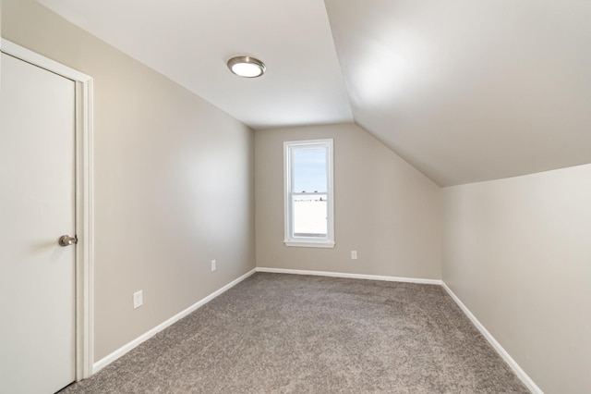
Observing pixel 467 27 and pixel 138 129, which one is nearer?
pixel 467 27

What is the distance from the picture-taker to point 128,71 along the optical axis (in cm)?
211

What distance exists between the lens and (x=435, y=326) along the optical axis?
2461mm

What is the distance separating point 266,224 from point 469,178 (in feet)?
9.18

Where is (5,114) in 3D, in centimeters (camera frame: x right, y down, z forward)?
(-149, -43, 142)

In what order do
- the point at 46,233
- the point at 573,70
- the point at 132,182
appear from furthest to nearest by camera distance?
the point at 132,182, the point at 46,233, the point at 573,70

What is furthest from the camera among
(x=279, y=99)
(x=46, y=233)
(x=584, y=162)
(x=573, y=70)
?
(x=279, y=99)

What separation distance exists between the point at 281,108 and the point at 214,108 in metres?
0.78

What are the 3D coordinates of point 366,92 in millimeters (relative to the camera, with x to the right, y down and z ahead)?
(583, -865, 2273)

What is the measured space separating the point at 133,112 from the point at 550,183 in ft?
9.09

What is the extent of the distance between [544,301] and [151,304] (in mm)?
2720

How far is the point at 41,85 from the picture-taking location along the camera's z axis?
1.57 m

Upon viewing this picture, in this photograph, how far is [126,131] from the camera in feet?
6.85

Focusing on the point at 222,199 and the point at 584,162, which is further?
the point at 222,199

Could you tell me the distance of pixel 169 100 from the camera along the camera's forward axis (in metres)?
2.53

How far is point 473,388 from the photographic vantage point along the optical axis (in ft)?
5.43

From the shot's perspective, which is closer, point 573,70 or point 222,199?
point 573,70

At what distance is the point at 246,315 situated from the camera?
271cm

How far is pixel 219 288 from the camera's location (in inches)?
130

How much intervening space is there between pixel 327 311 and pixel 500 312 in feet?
4.77

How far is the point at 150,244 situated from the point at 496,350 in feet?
9.22

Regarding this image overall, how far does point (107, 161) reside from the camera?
194cm

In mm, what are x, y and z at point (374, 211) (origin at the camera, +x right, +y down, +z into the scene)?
(1116, 202, 3895)
